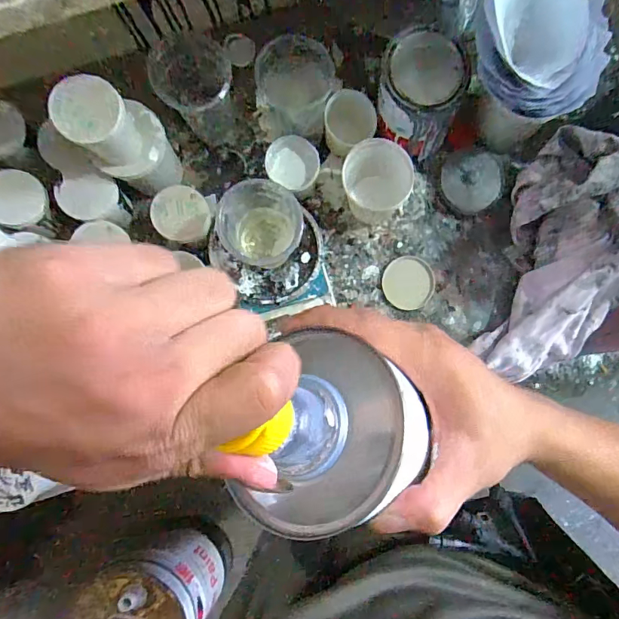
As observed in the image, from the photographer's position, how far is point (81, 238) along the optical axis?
59.9 centimetres

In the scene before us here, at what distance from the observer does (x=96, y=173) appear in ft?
1.97

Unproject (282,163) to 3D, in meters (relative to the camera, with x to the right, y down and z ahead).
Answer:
(-0.028, -0.189, 0.612)

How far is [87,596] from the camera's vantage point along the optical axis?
3.064 feet

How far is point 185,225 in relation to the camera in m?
0.60

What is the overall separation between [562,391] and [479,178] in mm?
962

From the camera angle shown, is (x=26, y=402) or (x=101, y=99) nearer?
(x=26, y=402)

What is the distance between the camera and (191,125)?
2.209 ft

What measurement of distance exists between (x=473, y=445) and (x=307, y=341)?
0.330ft

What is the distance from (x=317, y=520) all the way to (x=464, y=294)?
519mm

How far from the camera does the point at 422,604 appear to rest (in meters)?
0.26

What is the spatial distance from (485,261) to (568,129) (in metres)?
0.19

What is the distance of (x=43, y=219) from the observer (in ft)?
2.08

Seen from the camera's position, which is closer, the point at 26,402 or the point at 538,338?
the point at 26,402

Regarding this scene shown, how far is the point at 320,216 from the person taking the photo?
0.65 meters

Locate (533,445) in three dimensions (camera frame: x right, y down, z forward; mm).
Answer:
(131, 79, 222)

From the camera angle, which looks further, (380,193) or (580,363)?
(580,363)

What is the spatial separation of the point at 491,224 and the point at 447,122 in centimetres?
15.4

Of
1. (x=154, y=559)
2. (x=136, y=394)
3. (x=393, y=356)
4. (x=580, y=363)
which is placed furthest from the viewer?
(x=580, y=363)

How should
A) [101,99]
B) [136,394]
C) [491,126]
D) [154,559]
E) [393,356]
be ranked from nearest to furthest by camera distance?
[136,394], [393,356], [101,99], [491,126], [154,559]

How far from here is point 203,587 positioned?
3.290 feet

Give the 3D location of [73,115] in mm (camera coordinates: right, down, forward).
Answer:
(-237, -194, 515)

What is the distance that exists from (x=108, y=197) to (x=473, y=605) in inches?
23.92
